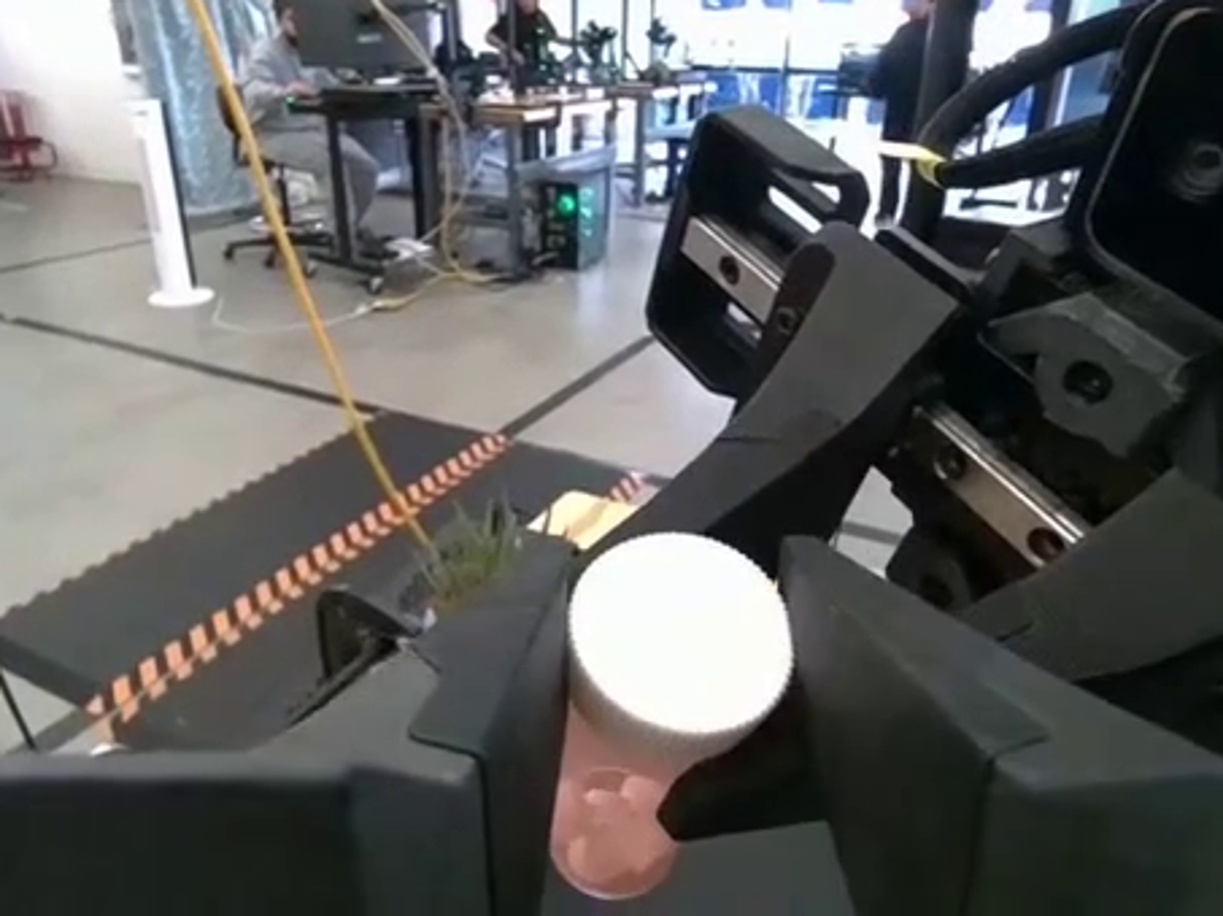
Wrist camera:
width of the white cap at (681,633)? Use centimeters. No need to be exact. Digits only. 2
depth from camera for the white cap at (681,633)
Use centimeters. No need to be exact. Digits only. 9
